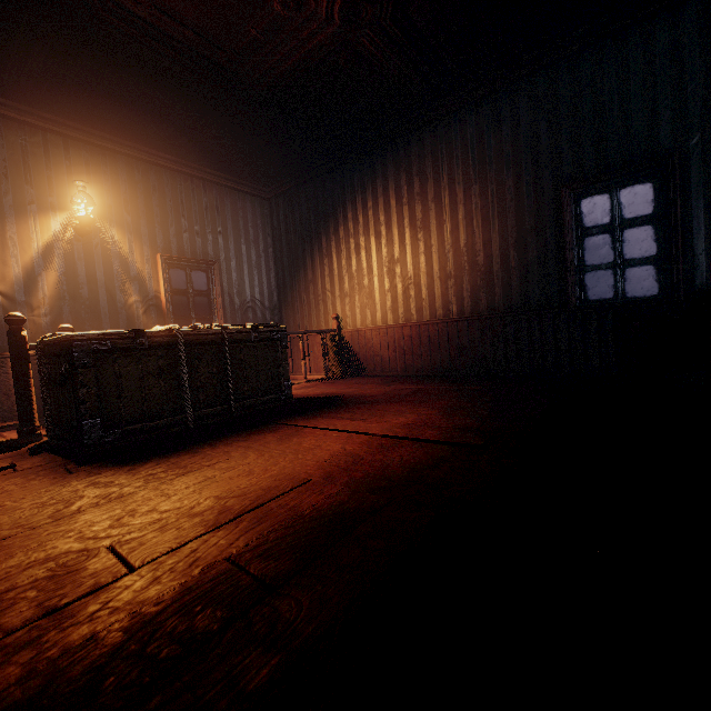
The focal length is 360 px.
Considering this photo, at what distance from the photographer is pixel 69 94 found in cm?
436

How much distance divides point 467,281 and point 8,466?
5.15 m

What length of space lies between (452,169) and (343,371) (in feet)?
12.2

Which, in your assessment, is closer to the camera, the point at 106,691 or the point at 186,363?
the point at 106,691

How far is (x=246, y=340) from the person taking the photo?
372 cm

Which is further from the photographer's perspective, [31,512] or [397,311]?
[397,311]

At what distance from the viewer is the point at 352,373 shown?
21.5 feet

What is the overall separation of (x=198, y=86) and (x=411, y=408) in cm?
468

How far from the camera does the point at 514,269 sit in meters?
4.74

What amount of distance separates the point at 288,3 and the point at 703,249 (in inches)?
189

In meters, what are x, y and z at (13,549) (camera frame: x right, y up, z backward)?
(-1.30, -0.74, -1.35)

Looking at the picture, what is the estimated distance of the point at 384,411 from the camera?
3.23 meters

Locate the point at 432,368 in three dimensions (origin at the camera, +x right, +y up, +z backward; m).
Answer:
(1.21, -0.20, -5.56)

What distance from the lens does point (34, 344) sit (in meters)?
3.26

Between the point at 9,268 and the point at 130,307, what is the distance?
1.38 meters

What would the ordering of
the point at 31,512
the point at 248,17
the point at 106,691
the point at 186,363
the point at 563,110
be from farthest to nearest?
the point at 563,110
the point at 248,17
the point at 186,363
the point at 31,512
the point at 106,691

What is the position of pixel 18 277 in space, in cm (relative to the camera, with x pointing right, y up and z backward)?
(-422, 98, -445)

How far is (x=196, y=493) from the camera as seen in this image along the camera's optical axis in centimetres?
173

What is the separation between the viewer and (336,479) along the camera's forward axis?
176 centimetres

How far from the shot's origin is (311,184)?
22.3ft

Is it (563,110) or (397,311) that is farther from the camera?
(397,311)

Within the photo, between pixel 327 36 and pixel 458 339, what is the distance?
13.0 ft

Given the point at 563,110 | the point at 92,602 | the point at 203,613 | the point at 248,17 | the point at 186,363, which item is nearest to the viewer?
the point at 203,613
